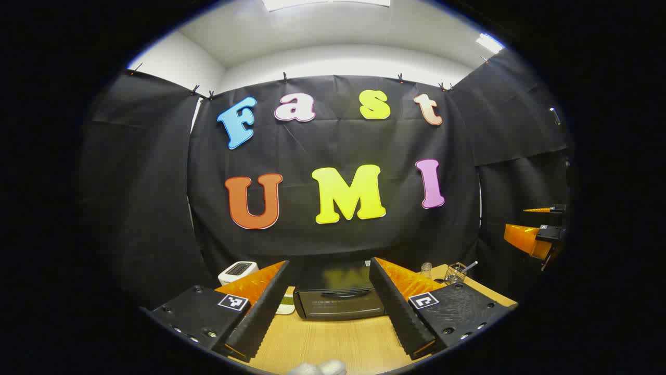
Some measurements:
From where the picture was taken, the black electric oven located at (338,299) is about 0.366 m away.
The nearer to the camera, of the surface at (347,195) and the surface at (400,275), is the surface at (400,275).
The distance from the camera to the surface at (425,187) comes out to 0.781 m.
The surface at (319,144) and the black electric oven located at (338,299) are 0.736 m apart.
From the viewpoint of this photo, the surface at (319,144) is 0.787 m away.
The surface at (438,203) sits 0.777 m from the camera.
